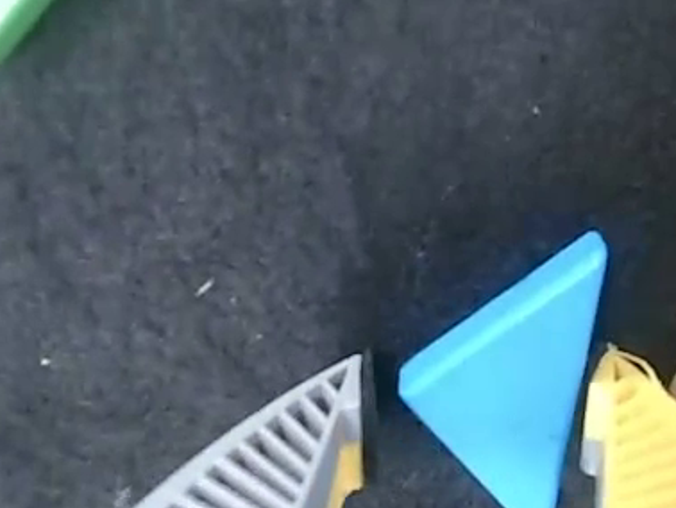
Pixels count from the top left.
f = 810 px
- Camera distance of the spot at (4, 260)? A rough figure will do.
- about 0.12 m
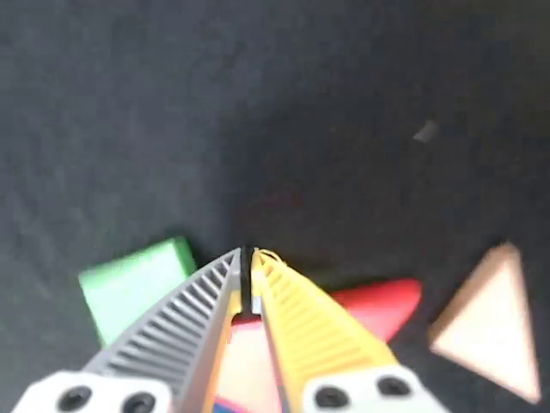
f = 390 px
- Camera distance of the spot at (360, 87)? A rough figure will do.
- about 0.10 m
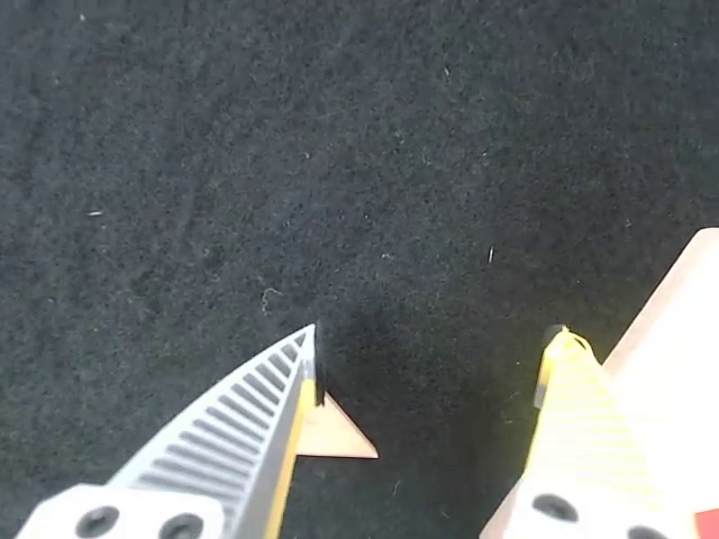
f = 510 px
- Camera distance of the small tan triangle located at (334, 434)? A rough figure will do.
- about 0.15 m
